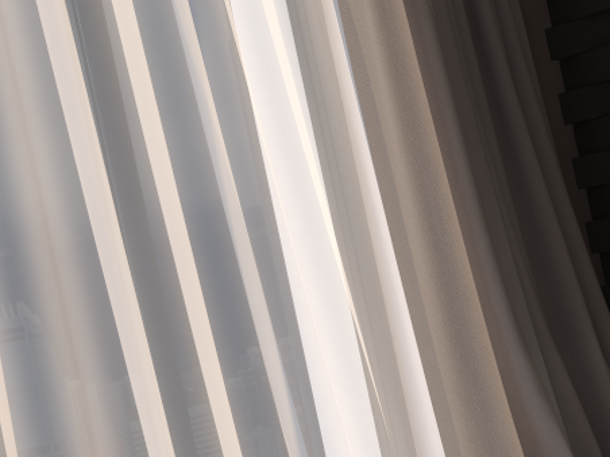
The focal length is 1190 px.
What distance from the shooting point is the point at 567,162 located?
366 centimetres

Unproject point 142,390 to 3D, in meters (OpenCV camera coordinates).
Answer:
(-0.27, 0.27, 2.01)

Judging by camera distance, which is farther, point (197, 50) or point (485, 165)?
point (485, 165)

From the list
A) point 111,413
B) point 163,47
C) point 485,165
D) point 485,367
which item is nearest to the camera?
point 111,413

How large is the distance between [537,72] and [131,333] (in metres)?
2.07

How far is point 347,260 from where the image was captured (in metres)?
2.77

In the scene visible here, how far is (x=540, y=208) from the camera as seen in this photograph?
131 inches

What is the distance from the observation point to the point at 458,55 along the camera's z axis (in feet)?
10.4

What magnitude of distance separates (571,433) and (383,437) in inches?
29.8

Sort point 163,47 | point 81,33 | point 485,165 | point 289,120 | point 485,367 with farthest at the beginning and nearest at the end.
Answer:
point 485,165, point 485,367, point 289,120, point 163,47, point 81,33

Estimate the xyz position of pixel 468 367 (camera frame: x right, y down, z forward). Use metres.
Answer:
(0.41, 0.35, 2.95)

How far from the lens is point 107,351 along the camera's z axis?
2.01 meters

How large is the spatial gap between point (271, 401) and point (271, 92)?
68 cm

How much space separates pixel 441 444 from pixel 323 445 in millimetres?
544

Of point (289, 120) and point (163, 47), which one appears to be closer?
point (163, 47)

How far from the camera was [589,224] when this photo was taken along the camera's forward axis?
11.6 ft

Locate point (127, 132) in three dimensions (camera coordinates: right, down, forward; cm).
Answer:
(-31, -17, 214)

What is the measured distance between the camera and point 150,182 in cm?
214

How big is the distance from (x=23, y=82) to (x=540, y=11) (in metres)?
2.10

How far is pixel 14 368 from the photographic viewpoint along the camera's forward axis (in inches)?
75.3

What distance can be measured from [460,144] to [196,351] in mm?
1129

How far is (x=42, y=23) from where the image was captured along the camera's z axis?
78.9 inches

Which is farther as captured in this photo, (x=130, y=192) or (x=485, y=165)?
(x=485, y=165)
